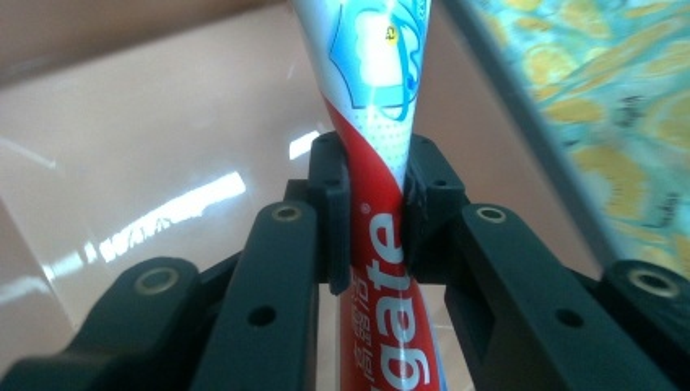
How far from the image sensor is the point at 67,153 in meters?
0.148

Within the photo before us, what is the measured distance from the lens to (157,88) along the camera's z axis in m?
0.164

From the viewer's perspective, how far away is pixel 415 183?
0.087 metres

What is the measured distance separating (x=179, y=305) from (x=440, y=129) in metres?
0.188

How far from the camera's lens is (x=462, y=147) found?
0.713 feet

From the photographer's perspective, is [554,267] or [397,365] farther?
[397,365]

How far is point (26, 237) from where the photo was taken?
0.138 metres

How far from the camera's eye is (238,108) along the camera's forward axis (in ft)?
0.579

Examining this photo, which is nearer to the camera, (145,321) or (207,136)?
(145,321)

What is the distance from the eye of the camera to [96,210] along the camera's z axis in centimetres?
14.9

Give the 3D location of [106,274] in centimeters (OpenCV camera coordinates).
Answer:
(-10.0, 3.3, 14.7)

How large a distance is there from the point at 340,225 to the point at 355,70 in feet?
0.126

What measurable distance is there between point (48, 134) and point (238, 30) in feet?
0.326

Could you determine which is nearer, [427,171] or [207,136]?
[427,171]

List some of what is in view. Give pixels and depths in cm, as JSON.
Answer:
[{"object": "toothpaste tube", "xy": [370, 188], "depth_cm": 9.0}]

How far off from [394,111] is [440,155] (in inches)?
0.72

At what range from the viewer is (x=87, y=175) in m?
0.150

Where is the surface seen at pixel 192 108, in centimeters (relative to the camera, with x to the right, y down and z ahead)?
(-7.3, -4.2, 16.8)
